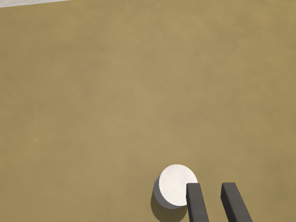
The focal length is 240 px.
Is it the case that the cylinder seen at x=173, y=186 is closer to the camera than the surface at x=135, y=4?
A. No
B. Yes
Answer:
B. Yes
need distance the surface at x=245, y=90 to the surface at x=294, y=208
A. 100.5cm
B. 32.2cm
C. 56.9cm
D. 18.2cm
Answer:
D. 18.2cm
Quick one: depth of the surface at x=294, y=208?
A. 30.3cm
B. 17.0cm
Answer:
A. 30.3cm
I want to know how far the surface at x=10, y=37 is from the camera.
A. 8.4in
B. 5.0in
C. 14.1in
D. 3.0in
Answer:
C. 14.1in
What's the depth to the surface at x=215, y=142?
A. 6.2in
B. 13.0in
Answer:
B. 13.0in
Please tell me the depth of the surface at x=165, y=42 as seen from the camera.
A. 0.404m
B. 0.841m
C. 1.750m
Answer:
A. 0.404m
